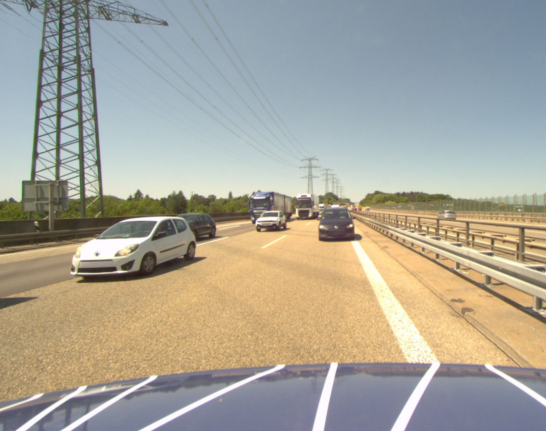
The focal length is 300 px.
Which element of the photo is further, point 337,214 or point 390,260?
point 337,214

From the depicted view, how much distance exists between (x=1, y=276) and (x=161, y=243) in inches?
197

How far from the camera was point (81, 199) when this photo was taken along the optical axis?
51.0 metres

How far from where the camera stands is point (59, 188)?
66.7 feet

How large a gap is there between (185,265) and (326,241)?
285 inches

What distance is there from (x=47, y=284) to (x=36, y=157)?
50622mm

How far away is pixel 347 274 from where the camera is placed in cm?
734

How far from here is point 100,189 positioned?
57.0 metres

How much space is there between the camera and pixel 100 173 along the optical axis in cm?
5687

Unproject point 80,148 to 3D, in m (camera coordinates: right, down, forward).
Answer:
(-27.10, -9.87, 51.22)

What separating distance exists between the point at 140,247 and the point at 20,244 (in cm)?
1425

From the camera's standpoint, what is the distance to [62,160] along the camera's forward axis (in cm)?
5639

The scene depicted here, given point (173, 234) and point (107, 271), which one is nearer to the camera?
point (107, 271)

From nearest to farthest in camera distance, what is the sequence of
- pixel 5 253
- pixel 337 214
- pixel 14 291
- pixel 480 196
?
pixel 14 291, pixel 337 214, pixel 5 253, pixel 480 196

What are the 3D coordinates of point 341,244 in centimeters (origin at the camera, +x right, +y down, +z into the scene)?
(324, 134, 1342)

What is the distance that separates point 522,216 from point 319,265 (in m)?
37.0

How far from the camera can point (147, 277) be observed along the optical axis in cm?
844

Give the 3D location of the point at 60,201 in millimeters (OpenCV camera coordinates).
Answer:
(-11743, -809, 20308)

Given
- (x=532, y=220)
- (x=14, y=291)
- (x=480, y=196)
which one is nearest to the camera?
(x=14, y=291)

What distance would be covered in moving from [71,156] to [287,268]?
58.4 metres

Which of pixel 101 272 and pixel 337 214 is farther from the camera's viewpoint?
pixel 337 214

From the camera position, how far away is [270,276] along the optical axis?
781cm

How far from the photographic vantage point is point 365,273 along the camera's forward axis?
7.33 m
